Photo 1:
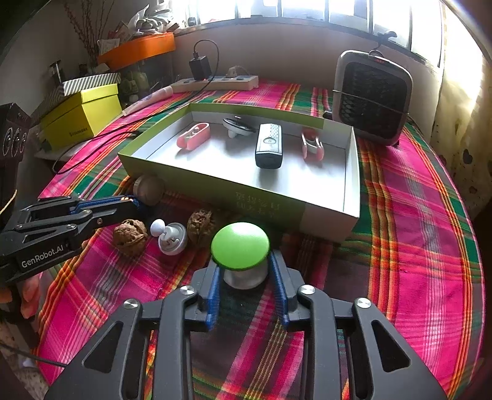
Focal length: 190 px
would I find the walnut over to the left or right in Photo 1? left
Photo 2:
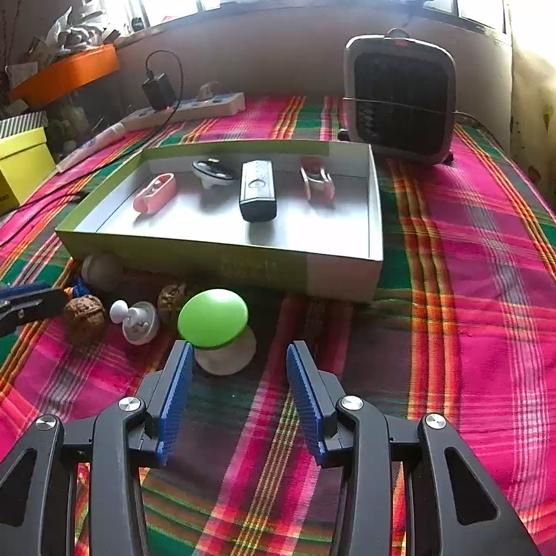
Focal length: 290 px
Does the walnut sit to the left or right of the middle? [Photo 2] left
